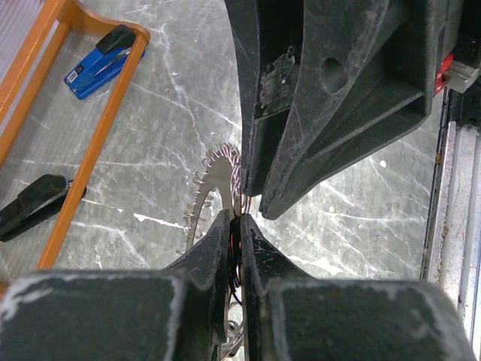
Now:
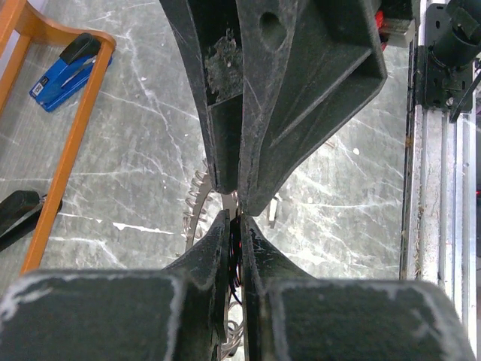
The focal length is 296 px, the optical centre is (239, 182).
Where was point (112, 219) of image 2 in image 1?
[133, 210]
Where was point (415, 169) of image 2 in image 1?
[444, 187]
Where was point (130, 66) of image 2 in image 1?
[162, 60]
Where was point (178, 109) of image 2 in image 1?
[206, 106]
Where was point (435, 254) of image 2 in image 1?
[457, 276]
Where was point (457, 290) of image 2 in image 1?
[477, 316]
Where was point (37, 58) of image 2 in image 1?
[73, 46]
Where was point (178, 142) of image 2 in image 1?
[204, 139]
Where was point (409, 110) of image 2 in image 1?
[442, 126]
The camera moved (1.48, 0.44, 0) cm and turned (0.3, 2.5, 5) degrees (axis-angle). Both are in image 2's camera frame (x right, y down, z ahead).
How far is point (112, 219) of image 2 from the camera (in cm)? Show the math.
In image 1: (133, 210)
Lens distortion: small
Corrected for the turn = (133, 210) rotated by (-0.3, -2.5, -5) degrees = (121, 222)
Disparity in x = 121 − 112 = 9 px, too small to triangulate
Depth ≈ 46.5 cm
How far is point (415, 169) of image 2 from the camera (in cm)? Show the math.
In image 1: (444, 187)
Lens distortion: small
Corrected for the turn = (444, 187) rotated by (-0.3, -2.5, -5) degrees = (425, 172)
Disparity in x = 425 − 415 = 10 px
Pixels from centre = 425 − 239 = 186 px
Depth = (focal length × move right − pixels from centre × move ahead) / disparity = (296 × 1.48 − 186 × 0) / 10 = (438.08 − 0) / 10 = 438.08 / 10 = 43.8 cm
